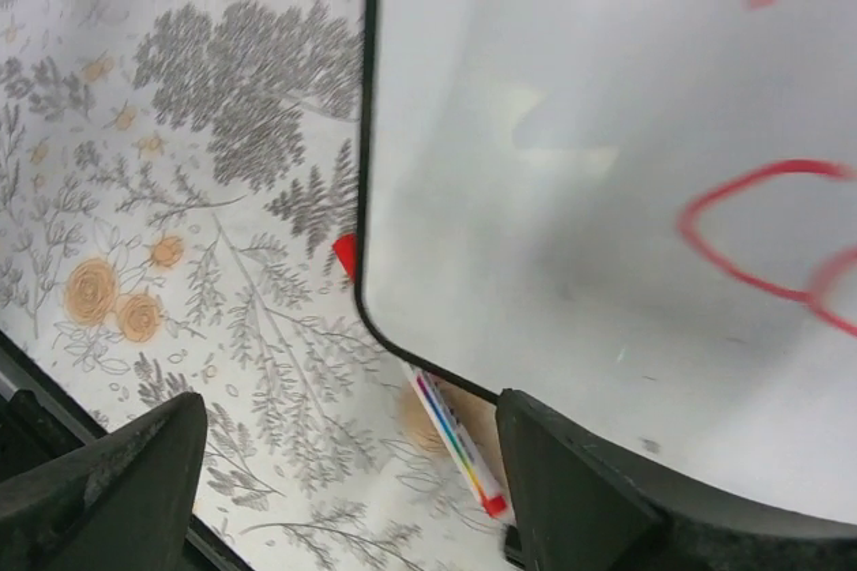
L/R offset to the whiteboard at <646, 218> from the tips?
Roughly 0.079 m to the right.
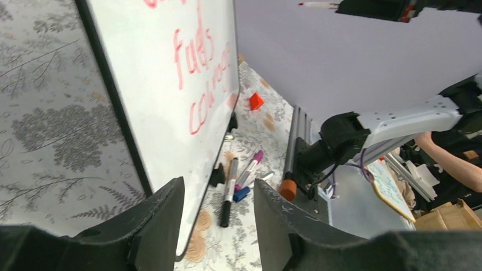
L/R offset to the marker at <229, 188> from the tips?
Roughly 0.015 m to the right.
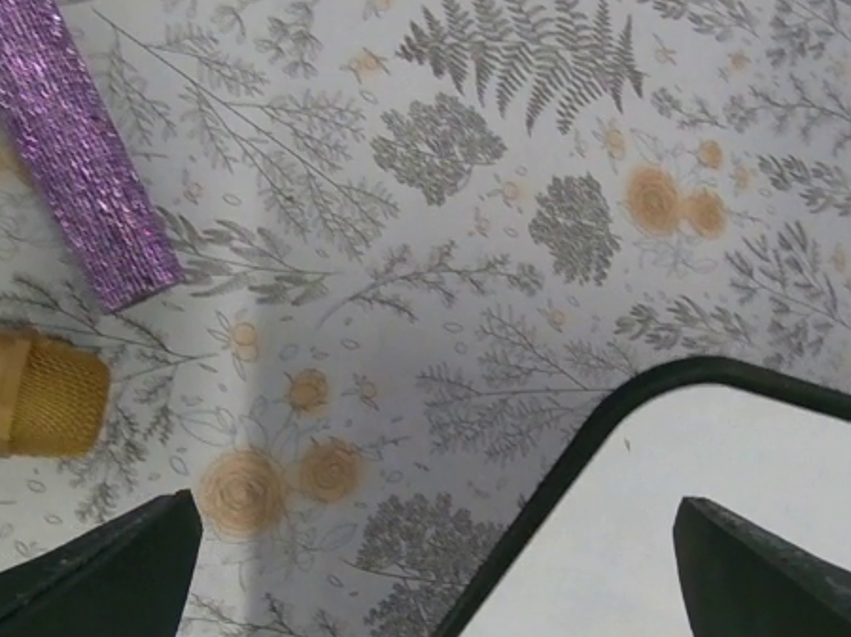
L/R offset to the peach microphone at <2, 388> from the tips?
Roughly 0.153 m to the left.
